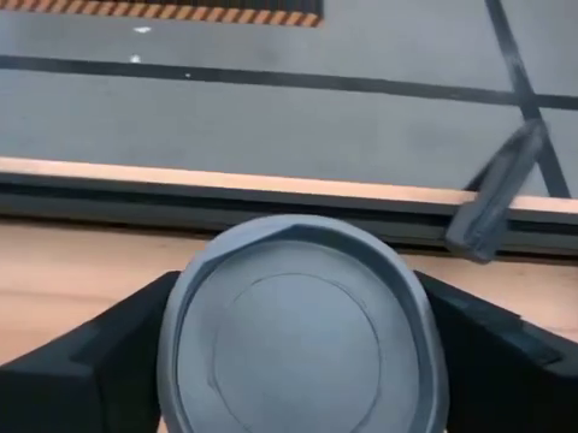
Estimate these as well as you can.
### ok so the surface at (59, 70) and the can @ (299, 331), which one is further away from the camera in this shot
the surface at (59, 70)

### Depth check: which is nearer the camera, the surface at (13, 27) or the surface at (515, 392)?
the surface at (515, 392)

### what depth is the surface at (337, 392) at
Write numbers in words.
three inches

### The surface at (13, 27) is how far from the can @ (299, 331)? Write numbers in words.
seventy-seven inches

